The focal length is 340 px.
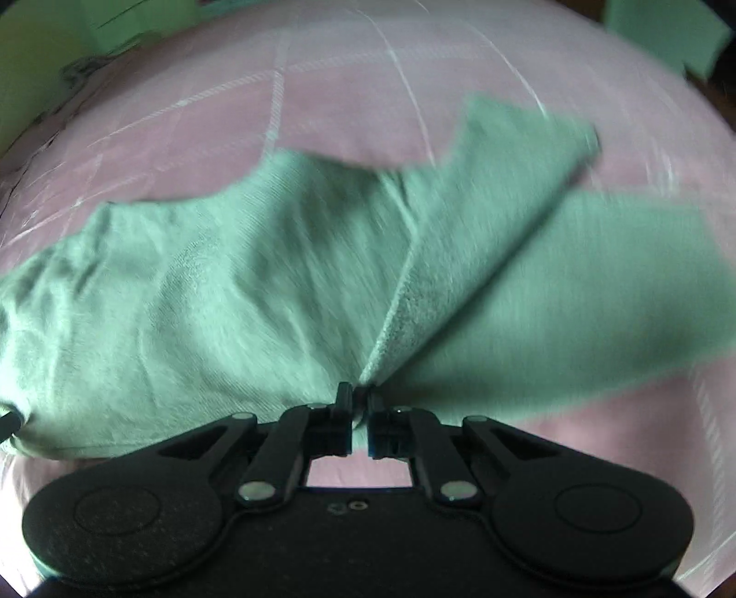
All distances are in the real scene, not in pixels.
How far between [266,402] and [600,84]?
0.60m

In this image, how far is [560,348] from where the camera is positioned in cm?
17.3

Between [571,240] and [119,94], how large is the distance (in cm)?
100.7

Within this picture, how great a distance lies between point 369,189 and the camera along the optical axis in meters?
0.23

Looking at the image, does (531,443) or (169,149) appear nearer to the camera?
(531,443)

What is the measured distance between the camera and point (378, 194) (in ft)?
0.74

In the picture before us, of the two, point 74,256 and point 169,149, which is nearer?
point 74,256

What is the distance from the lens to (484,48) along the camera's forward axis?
15.66 inches

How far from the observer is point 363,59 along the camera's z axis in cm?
41.3

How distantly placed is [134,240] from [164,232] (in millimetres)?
41

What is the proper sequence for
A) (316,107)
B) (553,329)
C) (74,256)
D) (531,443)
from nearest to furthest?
1. (531,443)
2. (553,329)
3. (74,256)
4. (316,107)

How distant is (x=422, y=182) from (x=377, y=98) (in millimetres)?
205

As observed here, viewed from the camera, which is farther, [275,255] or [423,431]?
[275,255]

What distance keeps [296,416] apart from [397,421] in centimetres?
3.1

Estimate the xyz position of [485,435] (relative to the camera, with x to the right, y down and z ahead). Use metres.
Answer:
(0.032, 0.033, 0.080)

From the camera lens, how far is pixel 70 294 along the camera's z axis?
0.26 metres

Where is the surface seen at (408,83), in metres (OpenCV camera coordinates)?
(0.057, -0.286, 0.360)

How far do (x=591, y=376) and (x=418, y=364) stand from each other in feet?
0.37

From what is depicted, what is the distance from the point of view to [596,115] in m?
0.30

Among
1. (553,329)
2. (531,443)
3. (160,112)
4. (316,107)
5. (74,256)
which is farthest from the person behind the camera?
(160,112)

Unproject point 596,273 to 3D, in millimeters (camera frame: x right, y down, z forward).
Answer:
(154, -24, 186)

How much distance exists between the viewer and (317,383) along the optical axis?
0.562 feet

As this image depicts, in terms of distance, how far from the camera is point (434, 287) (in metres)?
0.18
